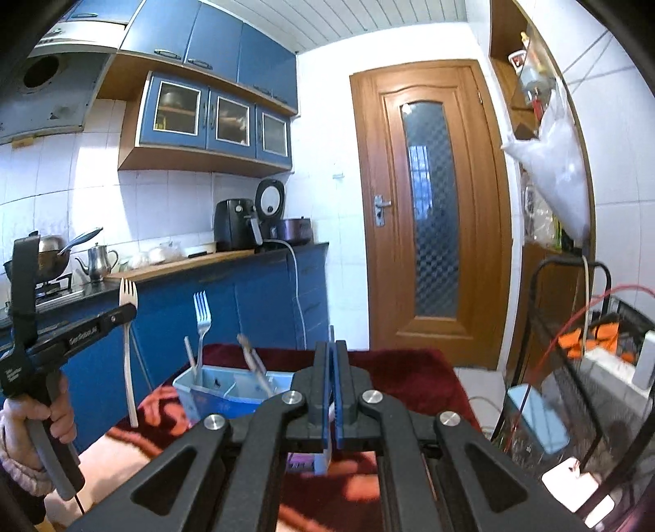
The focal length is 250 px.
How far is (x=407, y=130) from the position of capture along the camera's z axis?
120.0 centimetres

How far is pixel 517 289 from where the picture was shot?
3.619 feet

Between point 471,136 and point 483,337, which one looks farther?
point 483,337

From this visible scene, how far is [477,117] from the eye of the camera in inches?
38.92

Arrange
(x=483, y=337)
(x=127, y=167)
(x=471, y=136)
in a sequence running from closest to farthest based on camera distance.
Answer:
(x=127, y=167) < (x=471, y=136) < (x=483, y=337)

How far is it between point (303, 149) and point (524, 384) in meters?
1.849

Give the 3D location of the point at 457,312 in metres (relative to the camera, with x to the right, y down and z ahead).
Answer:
(0.747, 0.166, 1.317)

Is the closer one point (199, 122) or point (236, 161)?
point (199, 122)

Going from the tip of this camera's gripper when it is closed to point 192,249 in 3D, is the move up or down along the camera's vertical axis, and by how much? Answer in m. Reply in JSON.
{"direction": "up", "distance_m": 0.200}

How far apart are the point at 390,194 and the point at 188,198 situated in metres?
1.168

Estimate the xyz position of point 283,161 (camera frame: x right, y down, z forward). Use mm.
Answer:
(-299, -812, 1503)

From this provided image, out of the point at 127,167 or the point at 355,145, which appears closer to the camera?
the point at 127,167

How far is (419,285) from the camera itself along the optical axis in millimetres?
1386

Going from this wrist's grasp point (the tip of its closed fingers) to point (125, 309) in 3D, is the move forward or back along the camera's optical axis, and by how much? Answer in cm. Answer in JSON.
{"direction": "forward", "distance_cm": 6.9}

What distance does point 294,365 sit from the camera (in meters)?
0.501

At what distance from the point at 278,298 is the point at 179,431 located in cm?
94.7

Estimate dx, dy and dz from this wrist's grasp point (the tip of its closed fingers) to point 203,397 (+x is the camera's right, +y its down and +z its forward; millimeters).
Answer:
(-138, 88, 102)

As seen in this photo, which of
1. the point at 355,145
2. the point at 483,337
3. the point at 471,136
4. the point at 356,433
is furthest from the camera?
the point at 355,145

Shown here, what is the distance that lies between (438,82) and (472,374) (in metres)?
1.776

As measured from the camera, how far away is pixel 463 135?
1065 millimetres

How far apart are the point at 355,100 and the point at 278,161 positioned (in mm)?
646

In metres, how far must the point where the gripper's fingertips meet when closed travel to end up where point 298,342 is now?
1.326

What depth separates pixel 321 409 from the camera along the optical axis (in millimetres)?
76

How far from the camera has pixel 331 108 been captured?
54.18 inches

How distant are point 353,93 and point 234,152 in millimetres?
851

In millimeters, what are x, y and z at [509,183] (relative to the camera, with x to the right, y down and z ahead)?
(977, -539, 1010)

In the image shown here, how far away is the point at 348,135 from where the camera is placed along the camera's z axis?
1.376 m
